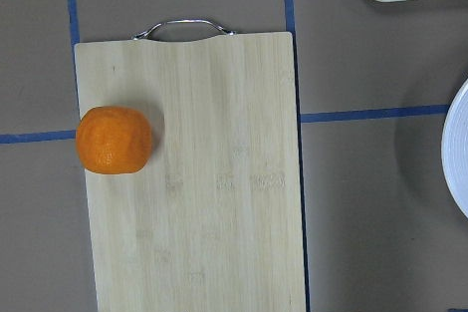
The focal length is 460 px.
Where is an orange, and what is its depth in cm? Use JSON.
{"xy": [113, 139], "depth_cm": 44.4}
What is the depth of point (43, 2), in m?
0.516
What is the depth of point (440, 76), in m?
0.512
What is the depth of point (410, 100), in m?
0.515
